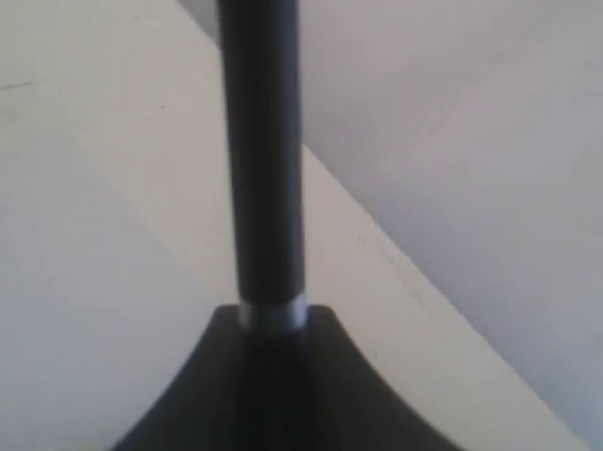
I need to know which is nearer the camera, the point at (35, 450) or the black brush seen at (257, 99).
The black brush seen at (257, 99).
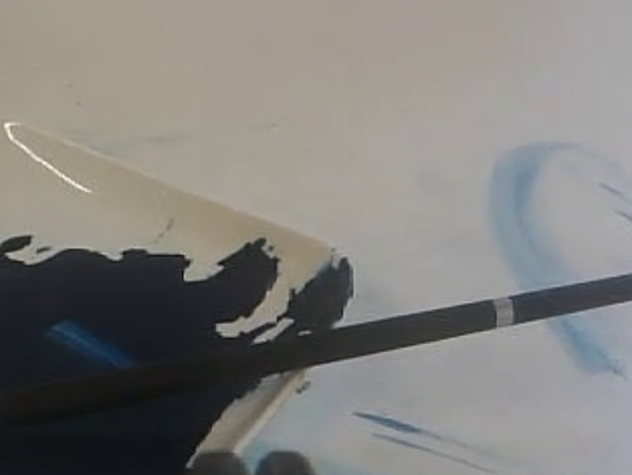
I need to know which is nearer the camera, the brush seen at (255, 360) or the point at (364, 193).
The brush seen at (255, 360).
